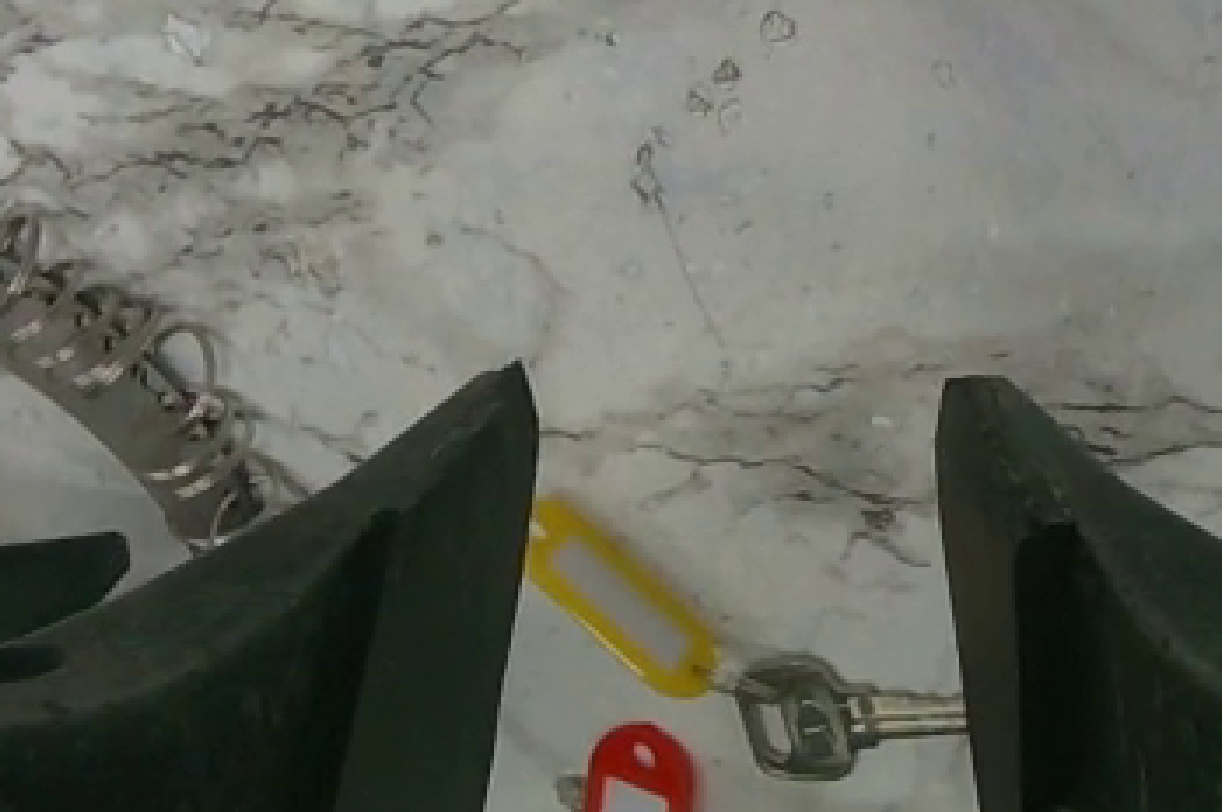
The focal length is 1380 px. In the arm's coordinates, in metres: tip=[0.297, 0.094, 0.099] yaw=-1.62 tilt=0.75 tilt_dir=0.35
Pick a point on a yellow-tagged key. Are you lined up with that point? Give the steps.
Yellow-tagged key: at (575, 561)
Going straight down, the gripper lands at: (923, 243)
Error right in the image ≈ -0.062 m
Error up in the image ≈ -0.061 m
Image right, in the arm's axes = (cos(yaw), sin(yaw)) = (cos(-1.62), sin(-1.62)) = (-0.049, -0.999)
Image up, in the arm's axes = (-sin(yaw), cos(yaw)) = (0.999, -0.049)
Move = error right · image right + error up · image up = -0.062 · (-0.049, -0.999) + (-0.061) · (0.999, -0.049) = (-0.058, 0.065) m
New position = tip + move = (0.297, 0.094) + (-0.058, 0.065) = (0.239, 0.159) m
Distance to move = √((-0.058)² + 0.065²) = 0.087 m
Lined up (within 0.02 m)? 0.087 ≥ 0.02, so no
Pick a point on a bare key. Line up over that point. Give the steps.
Bare key: at (810, 719)
Going straight down, the gripper lands at: (923, 243)
Error right in the image ≈ -0.022 m
Error up in the image ≈ -0.091 m
Image right, in the arm's axes = (cos(yaw), sin(yaw)) = (cos(-1.62), sin(-1.62)) = (-0.049, -0.999)
Image up, in the arm's axes = (-sin(yaw), cos(yaw)) = (0.999, -0.049)
Move = error right · image right + error up · image up = -0.022 · (-0.049, -0.999) + (-0.091) · (0.999, -0.049) = (-0.090, 0.026) m
New position = tip + move = (0.297, 0.094) + (-0.090, 0.026) = (0.207, 0.120) m
Distance to move = √((-0.090)² + 0.026²) = 0.094 m
Already lined up (within 0.02 m)? 0.094 ≥ 0.02, so no
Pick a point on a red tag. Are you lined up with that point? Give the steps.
Red tag: at (639, 806)
Going straight down, the gripper lands at: (923, 243)
Error right in the image ≈ -0.055 m
Error up in the image ≈ -0.115 m
Image right, in the arm's axes = (cos(yaw), sin(yaw)) = (cos(-1.62), sin(-1.62)) = (-0.049, -0.999)
Image up, in the arm's axes = (-sin(yaw), cos(yaw)) = (0.999, -0.049)
Move = error right · image right + error up · image up = -0.055 · (-0.049, -0.999) + (-0.115) · (0.999, -0.049) = (-0.112, 0.061) m
New position = tip + move = (0.297, 0.094) + (-0.112, 0.061) = (0.185, 0.155) m
Distance to move = √((-0.112)² + 0.061²) = 0.128 m
Lined up (within 0.02 m)? 0.128 ≥ 0.02, so no
